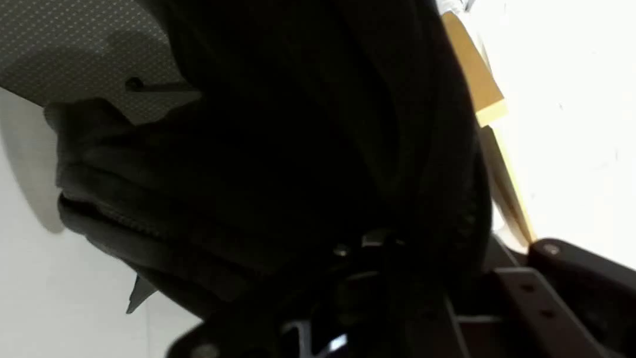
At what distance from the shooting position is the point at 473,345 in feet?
0.283

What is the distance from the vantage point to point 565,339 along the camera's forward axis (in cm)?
7.6

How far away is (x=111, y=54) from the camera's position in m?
1.208

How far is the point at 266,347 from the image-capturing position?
0.088m

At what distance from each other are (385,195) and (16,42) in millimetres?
1305

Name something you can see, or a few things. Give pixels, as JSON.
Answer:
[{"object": "cloth", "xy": [292, 121]}]

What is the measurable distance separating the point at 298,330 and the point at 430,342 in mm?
36

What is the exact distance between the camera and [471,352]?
0.277 feet

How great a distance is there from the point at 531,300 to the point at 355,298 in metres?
0.047

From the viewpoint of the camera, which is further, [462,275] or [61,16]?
[61,16]

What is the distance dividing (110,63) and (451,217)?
1314 millimetres

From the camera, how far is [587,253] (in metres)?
0.116

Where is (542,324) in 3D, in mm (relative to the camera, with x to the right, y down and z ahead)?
(44, 28, 83)

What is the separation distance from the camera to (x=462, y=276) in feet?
0.385

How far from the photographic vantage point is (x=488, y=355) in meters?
0.084

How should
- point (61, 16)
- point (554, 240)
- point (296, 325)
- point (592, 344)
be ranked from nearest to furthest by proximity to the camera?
1. point (592, 344)
2. point (296, 325)
3. point (554, 240)
4. point (61, 16)

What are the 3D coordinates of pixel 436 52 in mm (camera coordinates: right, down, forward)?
(31, -33, 112)

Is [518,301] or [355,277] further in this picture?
[355,277]
